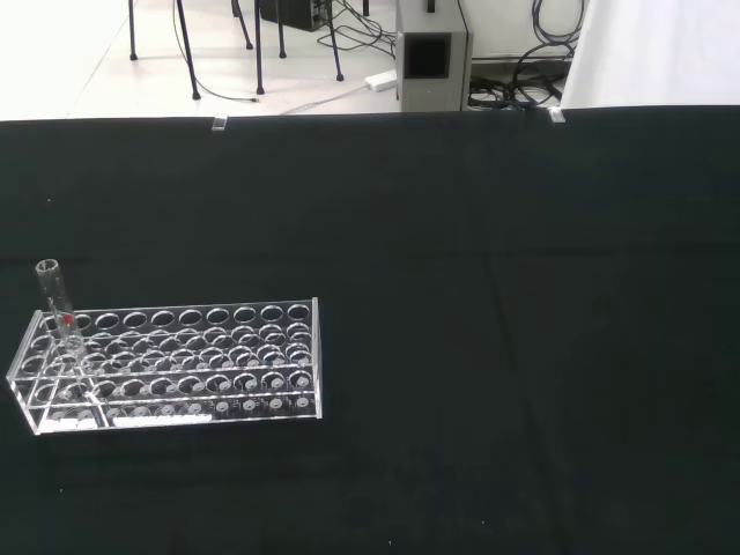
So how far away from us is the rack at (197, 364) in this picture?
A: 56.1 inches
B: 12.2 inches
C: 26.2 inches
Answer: C
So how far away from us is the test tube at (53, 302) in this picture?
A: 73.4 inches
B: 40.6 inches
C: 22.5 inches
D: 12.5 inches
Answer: C
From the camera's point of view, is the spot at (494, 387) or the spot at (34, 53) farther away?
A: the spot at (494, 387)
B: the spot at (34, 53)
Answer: B
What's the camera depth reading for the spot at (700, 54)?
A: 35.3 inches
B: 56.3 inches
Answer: B
